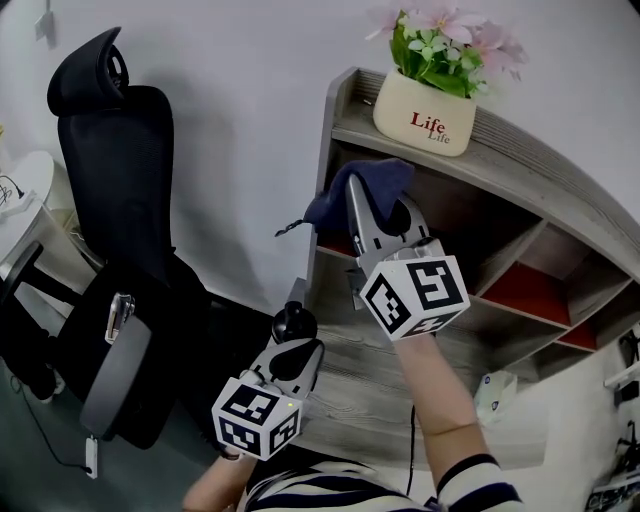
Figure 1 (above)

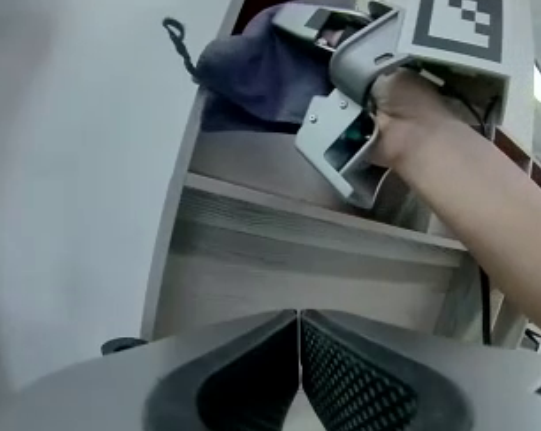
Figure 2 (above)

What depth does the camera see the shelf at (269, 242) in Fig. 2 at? Approx. 0.390 m.
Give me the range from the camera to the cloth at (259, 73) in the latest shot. Approx. 0.190 m.
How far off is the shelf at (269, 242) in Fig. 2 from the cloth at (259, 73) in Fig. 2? Approx. 0.251 m.
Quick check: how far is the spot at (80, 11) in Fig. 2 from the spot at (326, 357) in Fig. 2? Approx. 0.444 m.
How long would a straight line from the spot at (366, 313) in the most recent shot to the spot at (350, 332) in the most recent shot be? Approx. 0.446 m.
